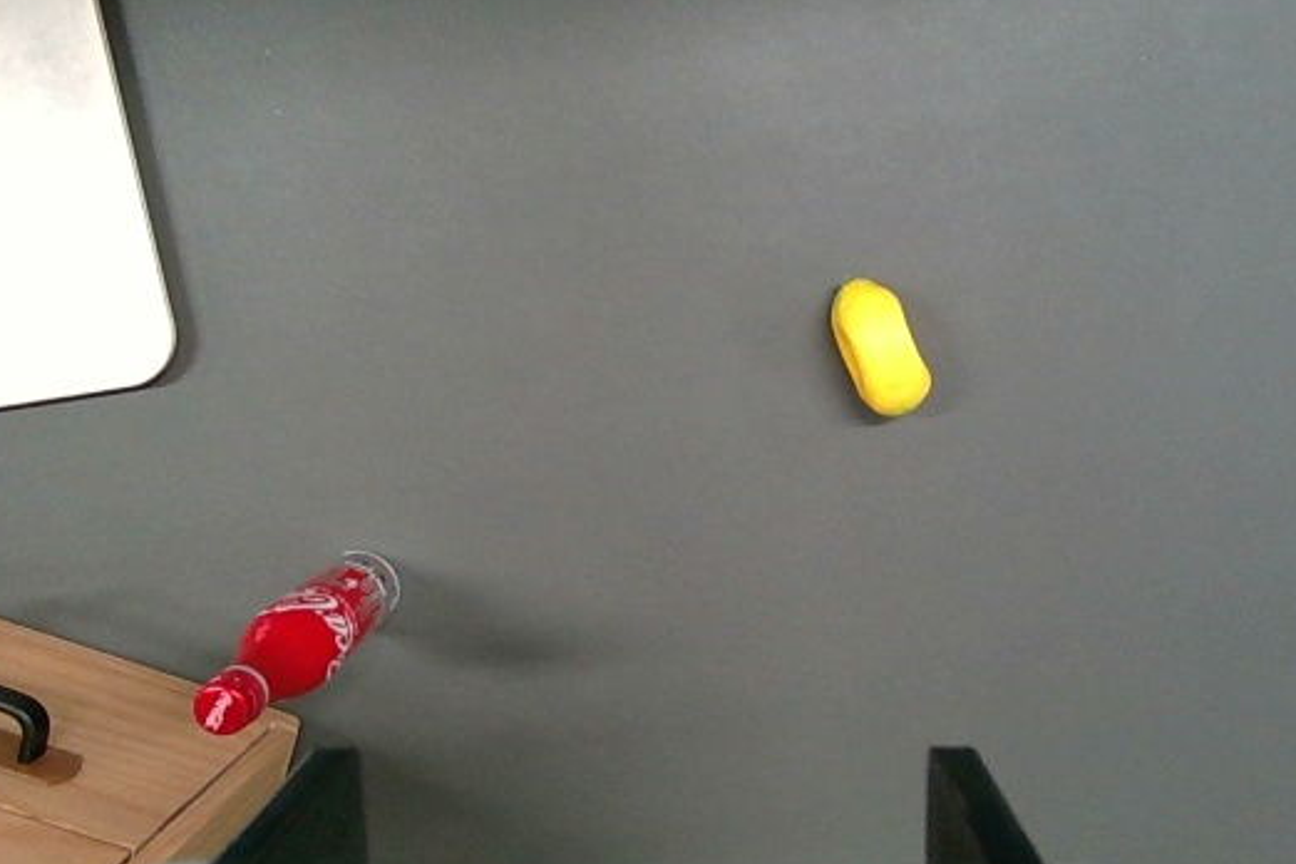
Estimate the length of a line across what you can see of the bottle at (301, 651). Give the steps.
Physical size: about 5.3 cm
Endpoints: (261, 612), (328, 678)
Size in pixels = sqrt((328 - 261)^2 + (678 - 612)^2) = 94 px
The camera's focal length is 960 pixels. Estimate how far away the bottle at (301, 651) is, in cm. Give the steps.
Distance = focal length * physical size / size in pixels = 960 * 5.3 / 94 = 54.1 cm
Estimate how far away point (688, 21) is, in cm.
58.1
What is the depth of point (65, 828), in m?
0.49
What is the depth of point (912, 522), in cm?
63.1
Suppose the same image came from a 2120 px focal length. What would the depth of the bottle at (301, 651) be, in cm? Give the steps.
Distance = focal length * physical size / size in pixels = 2120 * 5.3 / 94 = 119.5 cm
